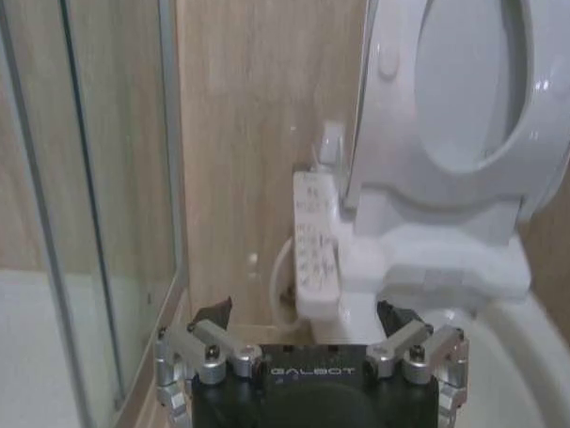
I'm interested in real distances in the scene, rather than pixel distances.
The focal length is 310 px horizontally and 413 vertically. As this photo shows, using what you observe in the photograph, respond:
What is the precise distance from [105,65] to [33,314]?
63.2 cm

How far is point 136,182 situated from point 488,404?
0.812 meters

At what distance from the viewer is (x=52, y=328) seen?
84.0cm

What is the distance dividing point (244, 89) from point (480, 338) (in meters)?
0.716

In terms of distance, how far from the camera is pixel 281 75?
2.704 feet

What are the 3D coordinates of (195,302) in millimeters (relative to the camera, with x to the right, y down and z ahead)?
(-292, 216, 999)

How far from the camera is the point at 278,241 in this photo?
95.1 cm

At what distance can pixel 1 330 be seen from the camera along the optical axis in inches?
31.87

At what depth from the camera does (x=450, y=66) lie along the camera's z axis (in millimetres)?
552

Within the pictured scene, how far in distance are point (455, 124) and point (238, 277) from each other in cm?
68.3

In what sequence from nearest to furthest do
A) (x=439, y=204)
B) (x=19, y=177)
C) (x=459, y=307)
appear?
1. (x=439, y=204)
2. (x=459, y=307)
3. (x=19, y=177)

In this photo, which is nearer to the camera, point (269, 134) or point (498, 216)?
point (498, 216)

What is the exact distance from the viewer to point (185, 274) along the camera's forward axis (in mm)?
971

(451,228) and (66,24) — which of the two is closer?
(66,24)

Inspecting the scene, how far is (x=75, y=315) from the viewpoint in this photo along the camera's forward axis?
499 millimetres

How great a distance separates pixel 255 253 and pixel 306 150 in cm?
29.0

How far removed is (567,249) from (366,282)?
67.9cm

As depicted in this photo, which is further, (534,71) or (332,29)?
(332,29)

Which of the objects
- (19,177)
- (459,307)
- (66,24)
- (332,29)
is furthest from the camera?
(19,177)

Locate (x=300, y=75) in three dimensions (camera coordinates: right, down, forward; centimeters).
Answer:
(4.2, -28.2, 82.5)

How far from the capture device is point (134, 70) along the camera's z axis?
681 millimetres

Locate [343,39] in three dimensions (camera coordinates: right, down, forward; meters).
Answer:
(0.156, -0.348, 0.801)

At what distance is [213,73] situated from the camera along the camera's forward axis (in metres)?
0.821
